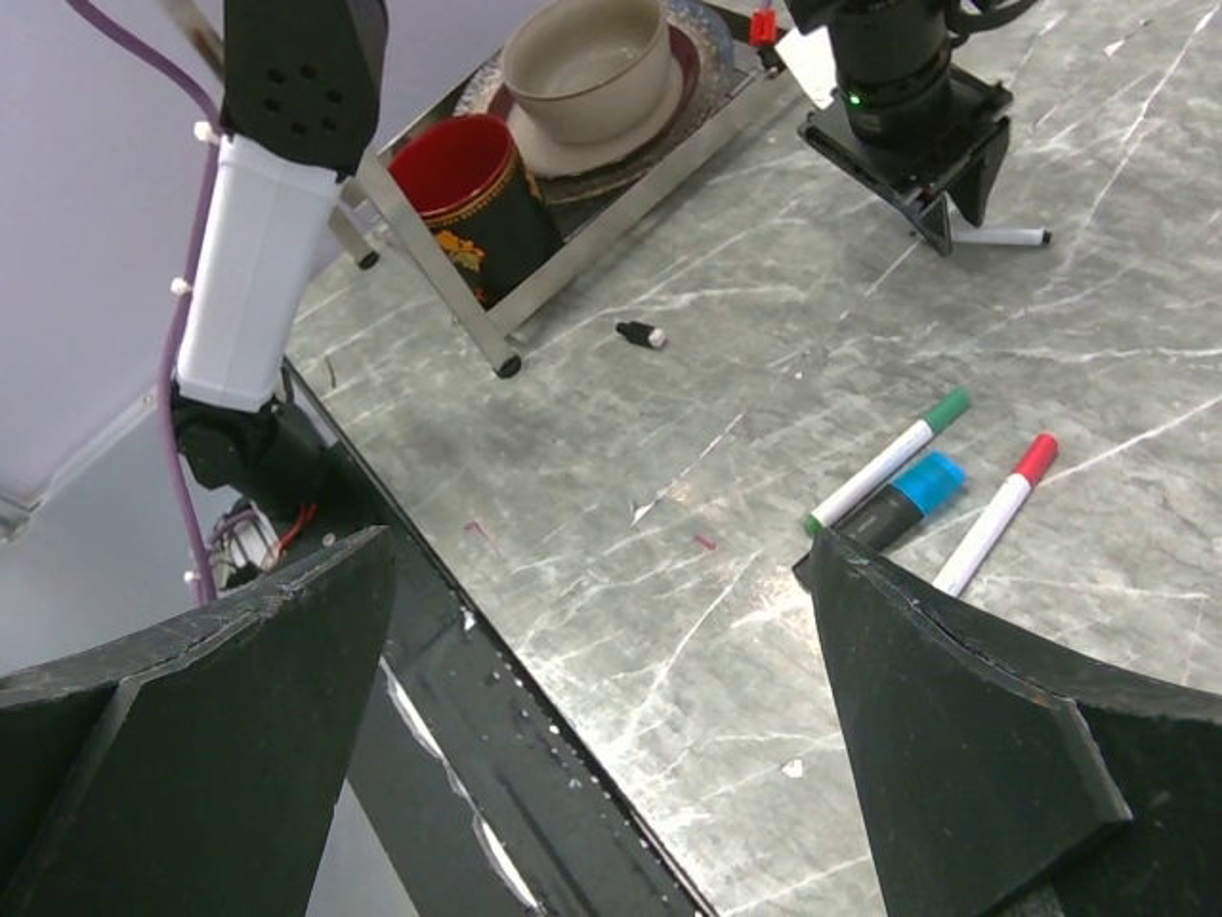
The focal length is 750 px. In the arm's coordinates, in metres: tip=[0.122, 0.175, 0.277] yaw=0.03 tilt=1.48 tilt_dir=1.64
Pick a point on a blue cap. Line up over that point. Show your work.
Blue cap: at (936, 478)
Spot straight below the gripper: (828, 790)
Offset right in the image ≈ 0.083 m
Offset up in the image ≈ 0.151 m
Image right, in the arm's axes = (cos(yaw), sin(yaw)) = (cos(0.03), sin(0.03)) = (1.000, 0.030)
Image up, in the arm's axes = (-sin(yaw), cos(yaw)) = (-0.030, 1.000)
Move = offset right × image right + offset up × image up = 0.083 × (1.000, 0.030) + 0.151 × (-0.030, 1.000) = (0.078, 0.153) m
New position = tip + move = (0.122, 0.175) + (0.078, 0.153) = (0.200, 0.328) m
Distance to move = √(0.078² + 0.153²) = 0.172 m
Already lined up (within 0.02 m)? 0.172 ≥ 0.02, so no
